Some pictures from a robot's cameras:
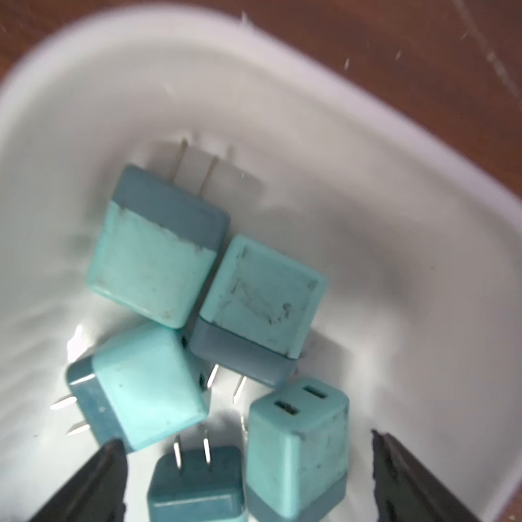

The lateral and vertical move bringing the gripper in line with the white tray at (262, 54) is 0 in right and 4 in up.
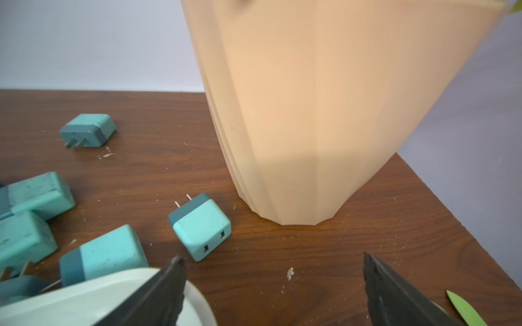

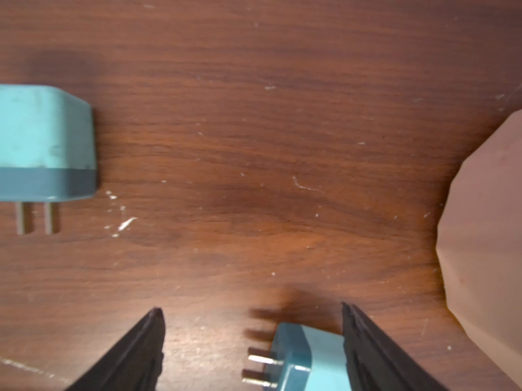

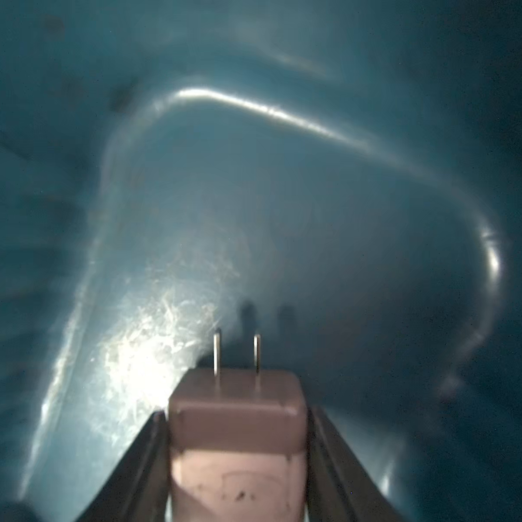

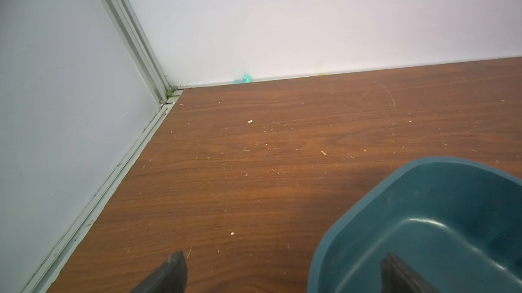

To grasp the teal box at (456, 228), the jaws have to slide right.
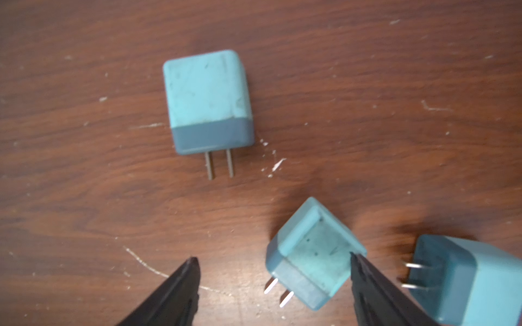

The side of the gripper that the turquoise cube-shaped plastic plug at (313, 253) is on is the right.
